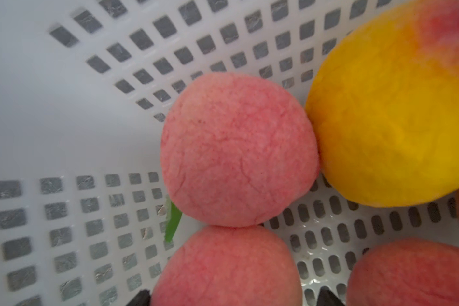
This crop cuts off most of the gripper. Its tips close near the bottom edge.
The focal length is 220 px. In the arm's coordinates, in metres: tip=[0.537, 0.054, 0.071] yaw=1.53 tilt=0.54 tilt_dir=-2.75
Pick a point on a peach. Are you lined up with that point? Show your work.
Peach: at (228, 302)
Spot straight below the gripper: (234, 305)
Error right in the image ~ 0.003 m
Error up in the image ~ 0.010 m
Image right, in the arm's axes = (cos(yaw), sin(yaw)) = (cos(1.53), sin(1.53)) = (0.041, 0.999)
Image up, in the arm's axes = (-sin(yaw), cos(yaw)) = (-0.999, 0.041)
Move = error right * image right + error up * image up = 0.003 * (0.041, 0.999) + 0.010 * (-0.999, 0.041) = (-0.010, 0.003) m
Goal = tip + move = (0.537, 0.054) + (-0.010, 0.003) = (0.527, 0.057) m
Distance to move = sqrt((-0.010)**2 + 0.003**2) = 0.010 m
Lined up (within 0.02 m)? 0.010 < 0.02, so yes
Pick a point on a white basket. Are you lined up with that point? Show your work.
White basket: at (28, 117)
Spot straight below the gripper: (234, 305)
Error right in the image ~ -0.077 m
Error up in the image ~ 0.073 m
Image right, in the arm's axes = (cos(yaw), sin(yaw)) = (cos(1.53), sin(1.53)) = (0.041, 0.999)
Image up, in the arm's axes = (-sin(yaw), cos(yaw)) = (-0.999, 0.041)
Move = error right * image right + error up * image up = -0.077 * (0.041, 0.999) + 0.073 * (-0.999, 0.041) = (-0.076, -0.074) m
Goal = tip + move = (0.537, 0.054) + (-0.076, -0.074) = (0.461, -0.020) m
Distance to move = sqrt((-0.076)**2 + (-0.074)**2) = 0.106 m
Lined up (within 0.02 m)? 0.106 >= 0.02, so no
